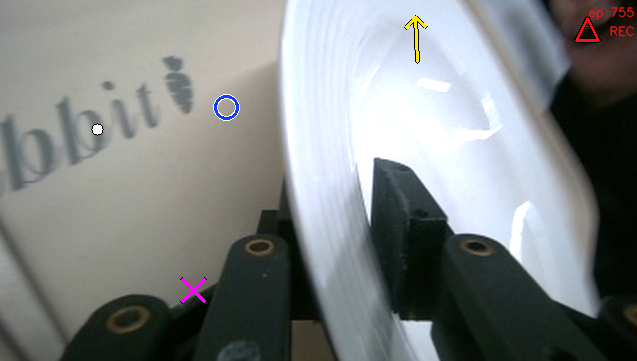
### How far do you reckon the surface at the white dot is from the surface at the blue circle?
4.2 cm

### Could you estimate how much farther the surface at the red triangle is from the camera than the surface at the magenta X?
21.9 cm

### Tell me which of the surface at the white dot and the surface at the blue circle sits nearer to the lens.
the surface at the white dot

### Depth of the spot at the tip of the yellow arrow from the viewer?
15.4 cm

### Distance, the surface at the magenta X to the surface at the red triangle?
37.9 cm

